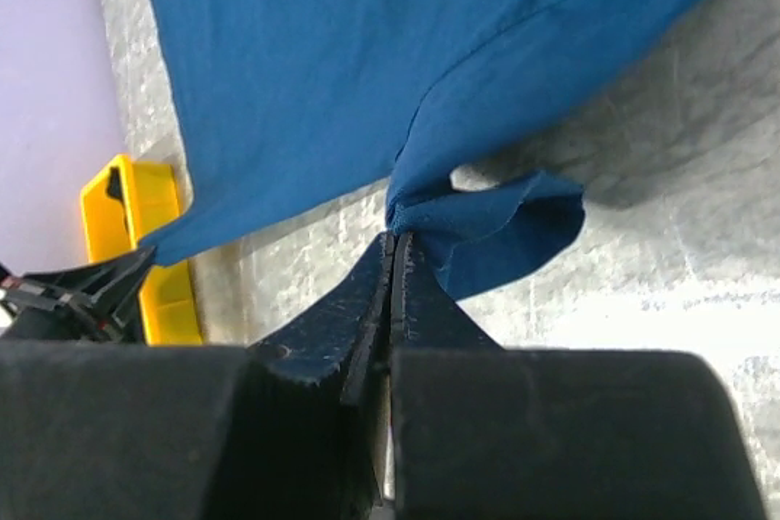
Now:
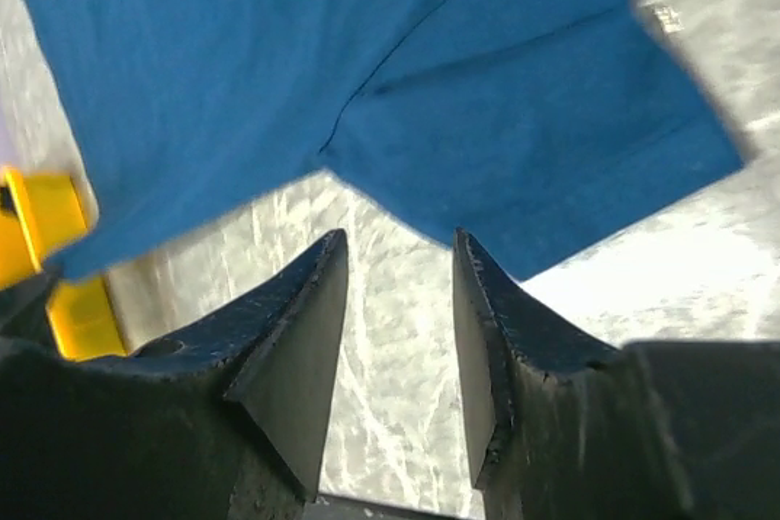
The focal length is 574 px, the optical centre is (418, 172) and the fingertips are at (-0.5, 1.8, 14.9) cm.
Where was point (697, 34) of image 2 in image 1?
out of view
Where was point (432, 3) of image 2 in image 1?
[524, 12]
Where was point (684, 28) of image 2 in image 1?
out of view
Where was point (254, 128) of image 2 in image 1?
[348, 131]
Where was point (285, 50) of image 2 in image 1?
[388, 58]
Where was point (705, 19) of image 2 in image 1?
out of view
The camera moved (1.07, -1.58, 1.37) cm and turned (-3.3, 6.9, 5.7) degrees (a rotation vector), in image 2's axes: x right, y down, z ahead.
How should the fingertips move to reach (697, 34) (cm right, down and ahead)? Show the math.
In image 1: out of view, so can't triangulate
Estimated depth ≈ 20.5 cm
Right of the camera ≈ 10.1 cm
Down from the camera ≈ -5.0 cm
Offset = (right, down, depth) - fingertips = (10.1, -5.0, 20.5) - (-0.5, 1.8, 14.9) = (10.6, -6.8, 5.6) cm
Is that point where the fingertips would close? no
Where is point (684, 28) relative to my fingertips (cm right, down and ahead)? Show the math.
In image 1: out of view, so can't triangulate
Estimated depth ≈ 20.8 cm
Right of the camera ≈ 9.8 cm
Down from the camera ≈ -5.3 cm
Offset = (right, down, depth) - fingertips = (9.8, -5.3, 20.8) - (-0.5, 1.8, 14.9) = (10.3, -7.1, 5.9) cm
Is that point where the fingertips would close? no
